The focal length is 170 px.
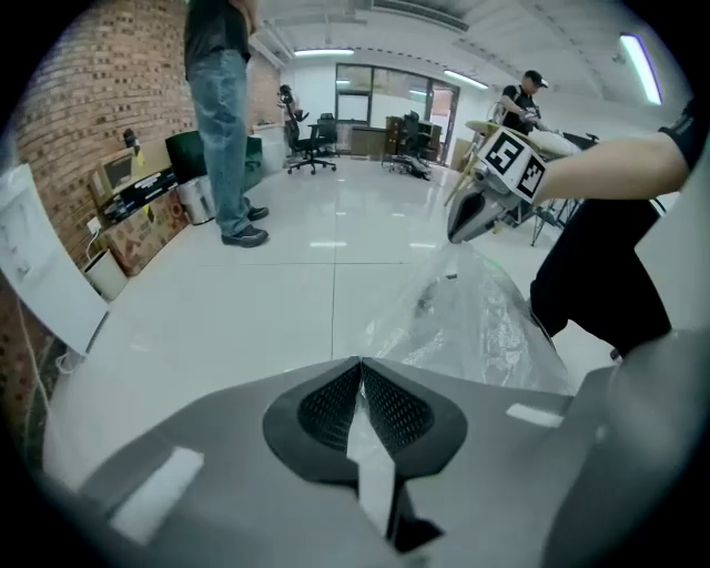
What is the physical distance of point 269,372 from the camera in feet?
1.177

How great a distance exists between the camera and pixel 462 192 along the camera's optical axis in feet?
0.831

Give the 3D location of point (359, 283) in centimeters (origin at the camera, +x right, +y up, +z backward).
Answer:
(0.9, -1.4, -59.9)

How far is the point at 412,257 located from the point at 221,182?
36.29 inches

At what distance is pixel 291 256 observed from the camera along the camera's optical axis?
2.255 feet

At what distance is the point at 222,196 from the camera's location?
0.590 meters

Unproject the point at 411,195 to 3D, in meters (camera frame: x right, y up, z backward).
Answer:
(0.505, 0.794, -1.449)

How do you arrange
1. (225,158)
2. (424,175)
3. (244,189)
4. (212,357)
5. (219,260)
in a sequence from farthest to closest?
(424,175) → (244,189) → (219,260) → (225,158) → (212,357)

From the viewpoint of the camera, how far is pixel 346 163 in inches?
106.14

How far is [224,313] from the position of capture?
1.519 ft

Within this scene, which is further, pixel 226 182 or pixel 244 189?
pixel 244 189

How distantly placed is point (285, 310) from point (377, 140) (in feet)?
13.440

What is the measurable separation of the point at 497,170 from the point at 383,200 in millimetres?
1209

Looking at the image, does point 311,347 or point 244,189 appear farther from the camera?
point 244,189

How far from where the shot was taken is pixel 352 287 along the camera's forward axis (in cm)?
58.2

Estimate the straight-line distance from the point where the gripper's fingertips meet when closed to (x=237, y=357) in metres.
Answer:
0.450

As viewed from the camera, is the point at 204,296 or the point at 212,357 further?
the point at 204,296

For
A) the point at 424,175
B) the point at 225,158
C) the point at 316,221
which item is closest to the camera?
the point at 225,158

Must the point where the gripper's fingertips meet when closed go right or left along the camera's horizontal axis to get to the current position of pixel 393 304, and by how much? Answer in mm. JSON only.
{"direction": "right", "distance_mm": 109}

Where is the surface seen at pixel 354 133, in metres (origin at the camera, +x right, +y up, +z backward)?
(-0.068, 3.179, -2.961)

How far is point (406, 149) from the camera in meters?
2.893

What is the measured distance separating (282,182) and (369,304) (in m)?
1.847

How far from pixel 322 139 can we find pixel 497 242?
227.5 cm

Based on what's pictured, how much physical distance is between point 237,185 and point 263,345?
2.299 feet

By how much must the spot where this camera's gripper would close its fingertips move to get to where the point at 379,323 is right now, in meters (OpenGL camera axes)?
(0.059, -0.077, -0.377)

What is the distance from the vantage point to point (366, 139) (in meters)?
3.029

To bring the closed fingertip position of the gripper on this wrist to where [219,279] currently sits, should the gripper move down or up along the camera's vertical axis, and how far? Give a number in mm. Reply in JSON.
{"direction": "up", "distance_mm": 56}
